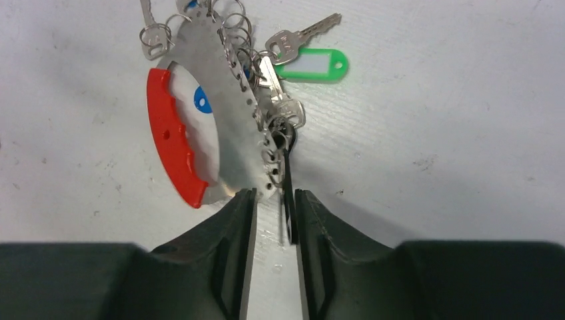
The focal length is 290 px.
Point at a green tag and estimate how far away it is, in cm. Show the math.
Location: (320, 65)
Opposite edges: (289, 63), (348, 66)
Apparent span = sqrt((348 - 289)**2 + (66 - 63)**2) = 59 px
Actual span ~ 4.0 cm
Depth = focal length * actual span / apparent span = 290 * 4.0 / 59 = 19.7 cm
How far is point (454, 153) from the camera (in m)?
0.17
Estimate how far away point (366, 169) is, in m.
0.18
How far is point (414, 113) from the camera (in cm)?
17.6
